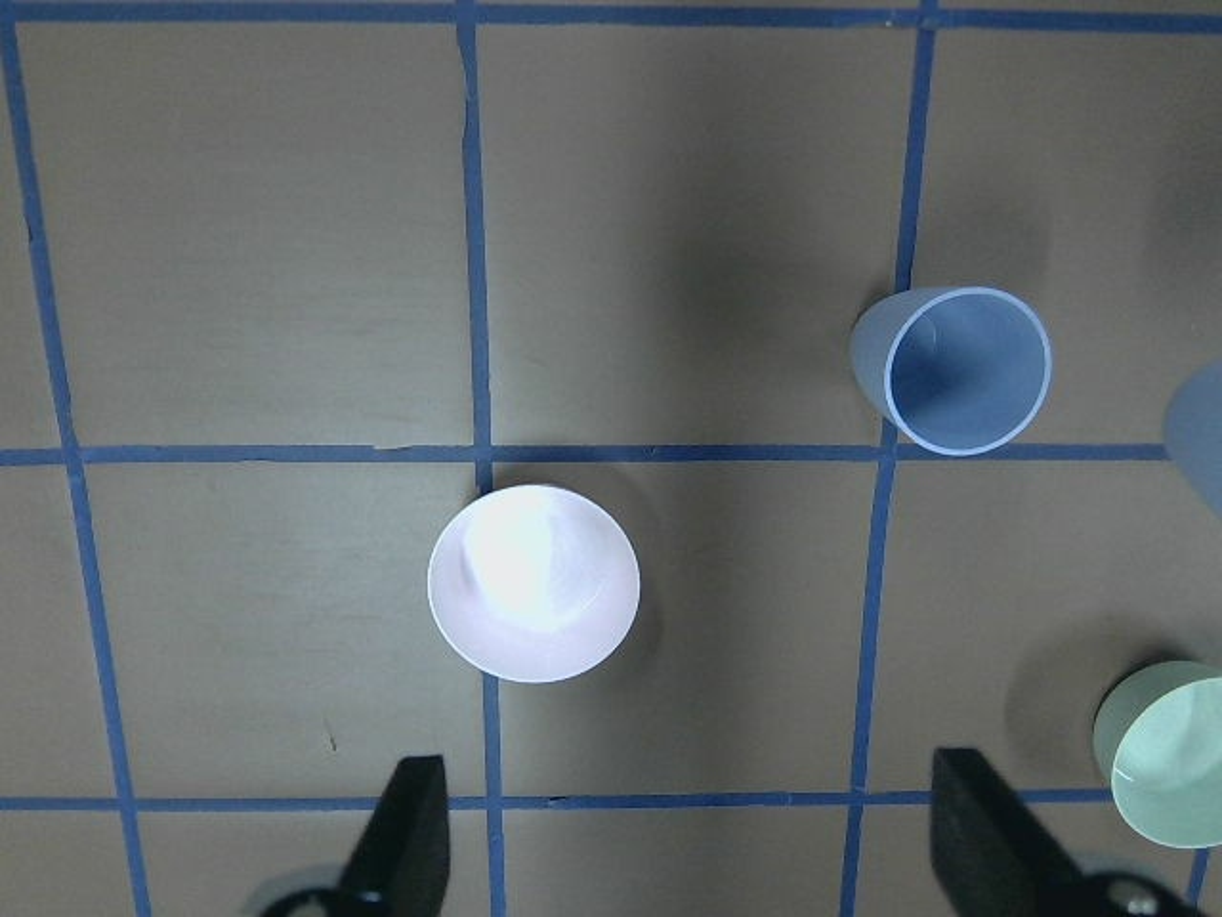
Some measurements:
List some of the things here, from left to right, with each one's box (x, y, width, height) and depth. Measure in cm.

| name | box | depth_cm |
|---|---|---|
| white bowl | [428, 485, 212, 199] | 53.4 |
| blue cup | [852, 287, 200, 170] | 48.1 |
| light green cup | [1094, 661, 128, 187] | 57.7 |

